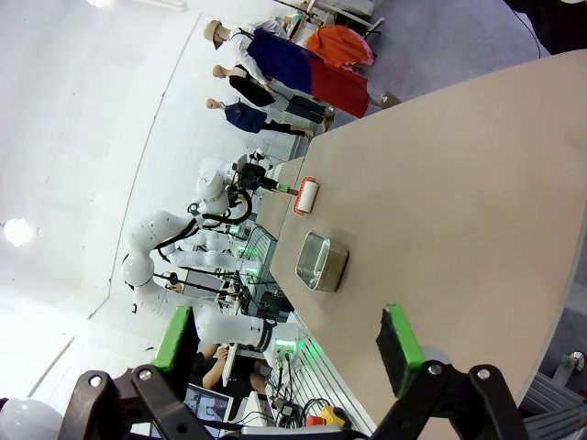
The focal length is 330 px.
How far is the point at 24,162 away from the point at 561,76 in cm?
575.9

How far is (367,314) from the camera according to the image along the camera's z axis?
1.980 feet

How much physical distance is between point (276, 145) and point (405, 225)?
15.424ft

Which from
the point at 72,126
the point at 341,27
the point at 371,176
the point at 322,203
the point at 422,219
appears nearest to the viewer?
the point at 422,219

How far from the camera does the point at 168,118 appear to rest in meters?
4.38

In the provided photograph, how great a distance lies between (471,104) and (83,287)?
17.878 ft

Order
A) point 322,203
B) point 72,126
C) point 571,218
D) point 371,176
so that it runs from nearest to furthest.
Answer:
point 571,218 < point 371,176 < point 322,203 < point 72,126

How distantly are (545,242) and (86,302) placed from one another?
5.33m

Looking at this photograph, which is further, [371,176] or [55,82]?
[55,82]

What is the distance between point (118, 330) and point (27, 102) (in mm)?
3771

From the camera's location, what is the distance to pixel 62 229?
13.656 ft

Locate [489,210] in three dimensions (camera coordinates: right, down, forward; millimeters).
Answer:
(262, -20, 396)

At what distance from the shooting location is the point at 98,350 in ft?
11.13

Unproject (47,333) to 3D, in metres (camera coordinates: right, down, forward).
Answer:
(-3.104, 1.354, 3.160)

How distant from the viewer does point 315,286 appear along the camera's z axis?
2.408 ft

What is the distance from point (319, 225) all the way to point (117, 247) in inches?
174.23

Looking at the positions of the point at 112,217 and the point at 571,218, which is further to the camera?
the point at 112,217

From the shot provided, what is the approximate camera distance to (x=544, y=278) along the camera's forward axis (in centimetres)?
28.7

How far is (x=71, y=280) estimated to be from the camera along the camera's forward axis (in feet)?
14.12

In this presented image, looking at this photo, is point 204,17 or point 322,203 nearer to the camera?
point 322,203

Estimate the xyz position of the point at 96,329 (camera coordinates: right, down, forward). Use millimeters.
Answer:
(-2672, 1407, 3748)

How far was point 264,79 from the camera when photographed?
249.1cm

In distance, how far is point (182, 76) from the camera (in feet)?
14.19
